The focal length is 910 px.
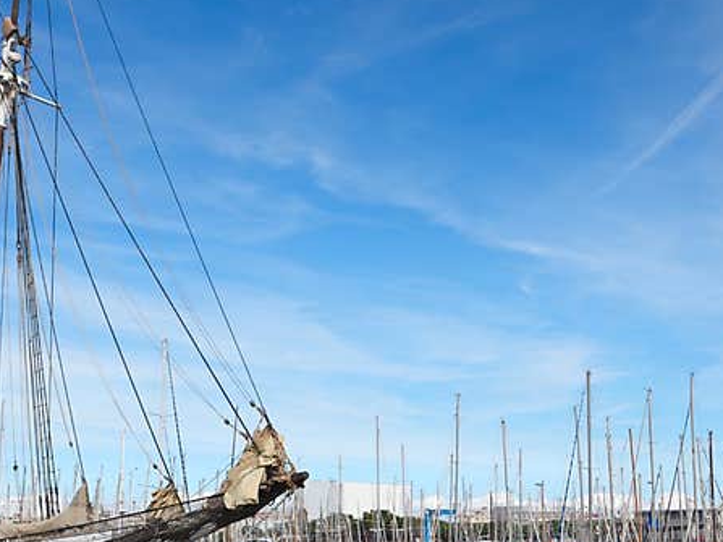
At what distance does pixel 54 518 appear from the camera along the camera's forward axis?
23.8 metres

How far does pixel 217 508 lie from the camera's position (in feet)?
67.8

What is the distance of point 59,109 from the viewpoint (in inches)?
1105

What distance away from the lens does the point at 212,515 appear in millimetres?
20979

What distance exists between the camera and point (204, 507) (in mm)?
20955

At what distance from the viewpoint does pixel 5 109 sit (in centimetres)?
2755

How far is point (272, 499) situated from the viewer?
66.8 ft
